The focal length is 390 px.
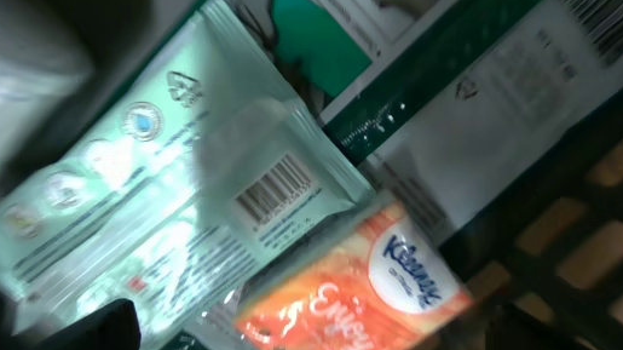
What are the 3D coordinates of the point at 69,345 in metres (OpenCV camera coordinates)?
(-0.045, 0.031, 0.071)

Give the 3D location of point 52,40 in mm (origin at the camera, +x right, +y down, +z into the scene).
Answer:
(-81, -42, 123)

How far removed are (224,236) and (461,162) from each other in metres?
0.094

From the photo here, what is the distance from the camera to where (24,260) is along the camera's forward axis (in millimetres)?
135

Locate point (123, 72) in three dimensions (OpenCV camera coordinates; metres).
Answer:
(-0.067, -0.037, 0.140)

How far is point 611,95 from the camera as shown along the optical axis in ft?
0.492

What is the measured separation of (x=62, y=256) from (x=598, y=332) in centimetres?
17.2

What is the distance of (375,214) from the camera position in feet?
0.439

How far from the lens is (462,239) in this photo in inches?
6.39

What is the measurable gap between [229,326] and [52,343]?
10.4cm

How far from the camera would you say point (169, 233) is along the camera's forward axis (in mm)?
134

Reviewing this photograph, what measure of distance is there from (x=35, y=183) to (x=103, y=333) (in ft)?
0.247

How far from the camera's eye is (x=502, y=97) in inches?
5.80

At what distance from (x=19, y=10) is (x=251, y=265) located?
0.359 feet

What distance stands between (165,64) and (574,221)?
15.4 cm

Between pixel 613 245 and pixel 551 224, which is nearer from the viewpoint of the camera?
pixel 613 245

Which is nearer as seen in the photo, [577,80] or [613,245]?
[613,245]

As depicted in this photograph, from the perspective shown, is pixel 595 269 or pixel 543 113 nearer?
pixel 595 269

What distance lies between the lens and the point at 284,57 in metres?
0.142

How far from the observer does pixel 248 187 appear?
0.439 feet

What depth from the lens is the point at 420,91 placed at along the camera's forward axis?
145 millimetres
